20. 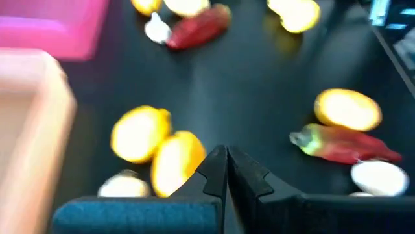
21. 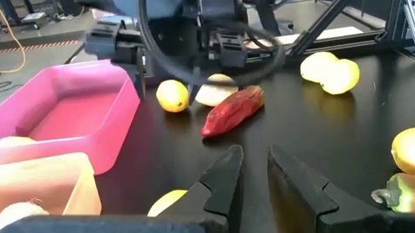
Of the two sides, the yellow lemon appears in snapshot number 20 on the right.
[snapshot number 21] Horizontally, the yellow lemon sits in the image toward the right.
